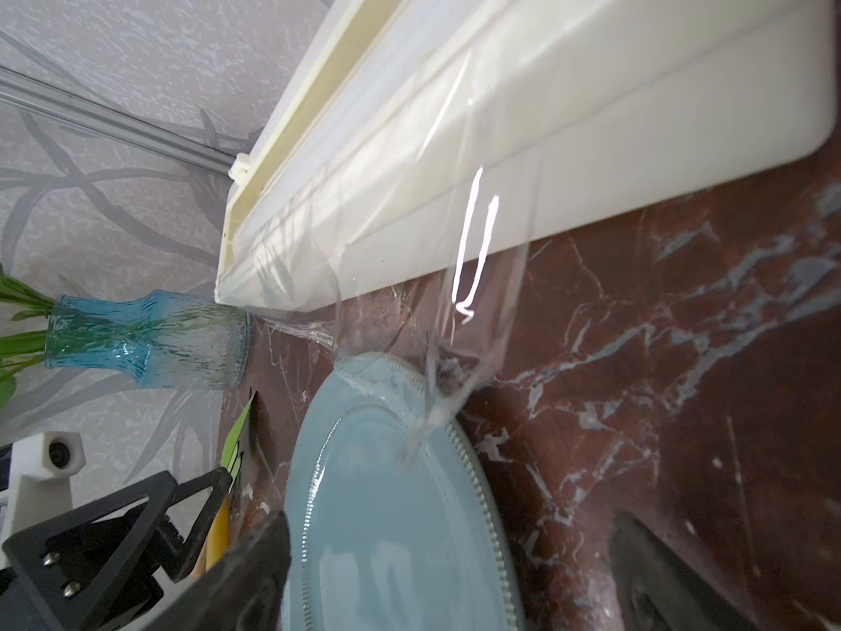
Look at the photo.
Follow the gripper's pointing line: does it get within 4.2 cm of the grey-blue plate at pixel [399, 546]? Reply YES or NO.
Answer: NO
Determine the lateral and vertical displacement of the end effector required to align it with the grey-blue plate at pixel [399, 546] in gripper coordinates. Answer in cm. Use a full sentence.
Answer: The gripper should go 2.4 cm to the left and 8.5 cm down.
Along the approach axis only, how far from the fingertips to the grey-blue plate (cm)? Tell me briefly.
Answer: Close to 5.0 cm.
